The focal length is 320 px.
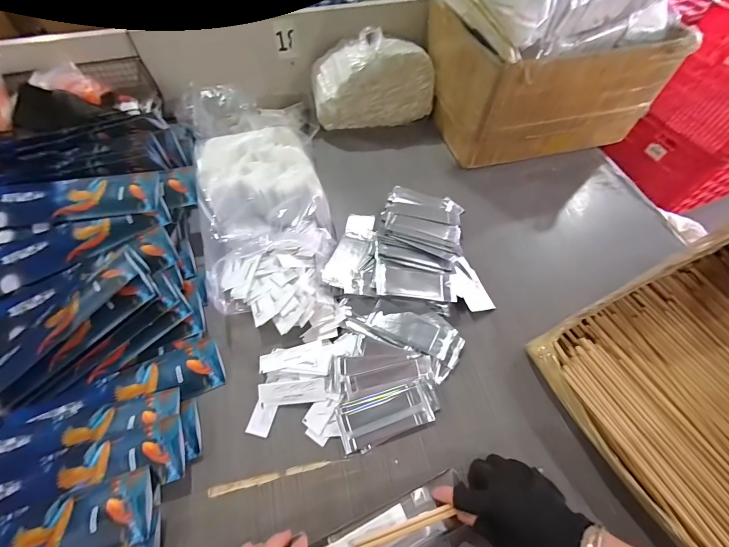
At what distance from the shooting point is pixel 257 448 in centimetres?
42.2

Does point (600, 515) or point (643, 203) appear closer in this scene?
point (600, 515)

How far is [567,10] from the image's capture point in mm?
512

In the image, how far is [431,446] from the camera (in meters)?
0.424

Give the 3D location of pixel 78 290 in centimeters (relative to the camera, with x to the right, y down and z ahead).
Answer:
(-43.1, 2.5, 48.7)

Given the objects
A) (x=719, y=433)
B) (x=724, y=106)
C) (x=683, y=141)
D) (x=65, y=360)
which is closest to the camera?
(x=719, y=433)

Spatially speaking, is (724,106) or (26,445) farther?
(724,106)

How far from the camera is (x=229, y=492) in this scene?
0.399 meters

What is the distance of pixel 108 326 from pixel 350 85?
0.613 meters

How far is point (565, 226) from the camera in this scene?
633 mm

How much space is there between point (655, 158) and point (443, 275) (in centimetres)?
146.9

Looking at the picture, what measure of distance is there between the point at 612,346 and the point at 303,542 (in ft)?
1.497

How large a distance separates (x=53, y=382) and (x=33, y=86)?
1.627 feet

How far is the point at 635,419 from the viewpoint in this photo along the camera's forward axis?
1.285 feet

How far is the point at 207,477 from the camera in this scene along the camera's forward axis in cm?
40.5

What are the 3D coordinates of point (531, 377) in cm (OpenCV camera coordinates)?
(24.3, 15.1, 47.1)

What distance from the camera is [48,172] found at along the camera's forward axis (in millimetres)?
545

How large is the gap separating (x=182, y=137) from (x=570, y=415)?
0.825 metres

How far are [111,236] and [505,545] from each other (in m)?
0.671

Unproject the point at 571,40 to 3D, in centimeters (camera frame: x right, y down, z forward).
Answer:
(36.1, -40.7, 56.7)

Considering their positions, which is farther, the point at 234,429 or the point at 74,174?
the point at 74,174

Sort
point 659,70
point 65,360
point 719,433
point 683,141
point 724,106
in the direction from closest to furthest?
1. point 719,433
2. point 65,360
3. point 659,70
4. point 724,106
5. point 683,141

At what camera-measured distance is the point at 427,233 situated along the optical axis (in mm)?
559
